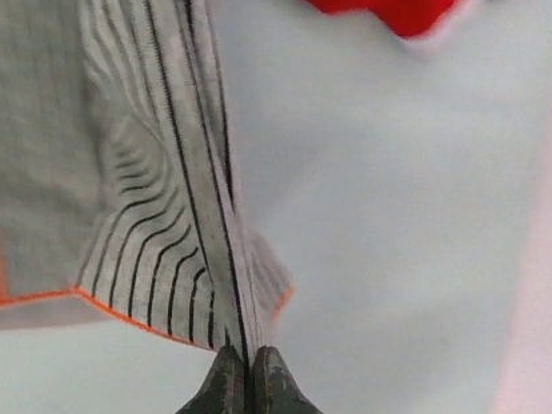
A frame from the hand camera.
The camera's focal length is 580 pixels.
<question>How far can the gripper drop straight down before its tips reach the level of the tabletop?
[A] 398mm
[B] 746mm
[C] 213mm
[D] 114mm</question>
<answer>D</answer>
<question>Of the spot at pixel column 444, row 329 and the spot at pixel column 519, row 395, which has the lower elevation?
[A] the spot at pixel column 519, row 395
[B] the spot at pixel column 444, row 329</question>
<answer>B</answer>
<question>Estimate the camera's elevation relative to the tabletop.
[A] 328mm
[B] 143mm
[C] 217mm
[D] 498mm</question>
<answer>C</answer>
